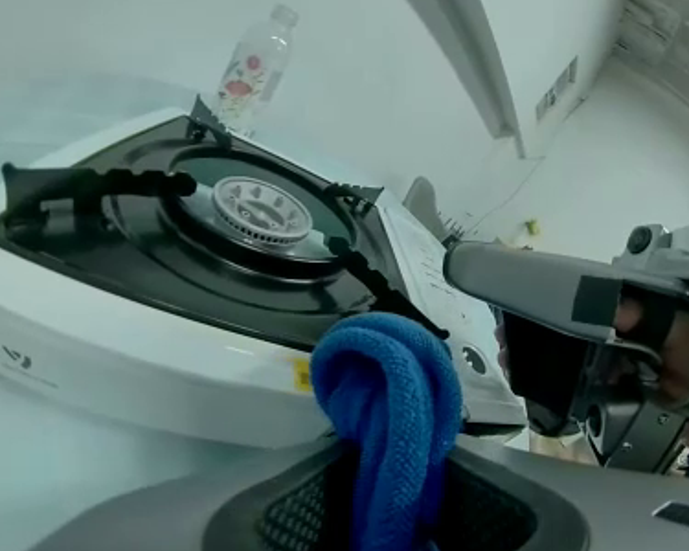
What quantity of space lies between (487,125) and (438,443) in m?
2.159

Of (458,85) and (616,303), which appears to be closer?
(616,303)

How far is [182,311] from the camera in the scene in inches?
3.82

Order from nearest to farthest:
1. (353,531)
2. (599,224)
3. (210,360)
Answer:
(353,531) < (210,360) < (599,224)

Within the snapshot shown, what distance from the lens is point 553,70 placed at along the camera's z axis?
1292 millimetres

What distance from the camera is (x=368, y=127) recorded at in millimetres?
1093

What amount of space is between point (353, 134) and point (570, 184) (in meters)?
2.303

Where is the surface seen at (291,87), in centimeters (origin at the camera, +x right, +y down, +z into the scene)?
(-17.2, -57.3, 77.4)

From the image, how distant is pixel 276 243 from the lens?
0.162 meters

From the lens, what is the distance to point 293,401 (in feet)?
0.316

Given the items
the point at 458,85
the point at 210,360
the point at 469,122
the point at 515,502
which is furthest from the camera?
the point at 469,122

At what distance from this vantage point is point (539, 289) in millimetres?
95

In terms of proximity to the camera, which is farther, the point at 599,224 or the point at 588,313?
the point at 599,224

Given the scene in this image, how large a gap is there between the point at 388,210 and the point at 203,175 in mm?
200

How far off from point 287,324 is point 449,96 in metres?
1.541

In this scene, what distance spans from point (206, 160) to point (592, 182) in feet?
10.021

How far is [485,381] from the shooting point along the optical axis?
157 mm

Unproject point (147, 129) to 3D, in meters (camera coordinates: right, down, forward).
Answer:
(-0.146, -0.109, 0.177)

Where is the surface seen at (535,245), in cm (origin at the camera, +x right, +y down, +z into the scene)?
(183.3, -32.9, 231.8)

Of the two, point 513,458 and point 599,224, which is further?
point 599,224

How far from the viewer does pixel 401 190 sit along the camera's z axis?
164.0cm

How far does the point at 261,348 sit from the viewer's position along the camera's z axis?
3.99 inches

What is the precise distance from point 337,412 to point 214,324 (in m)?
0.056
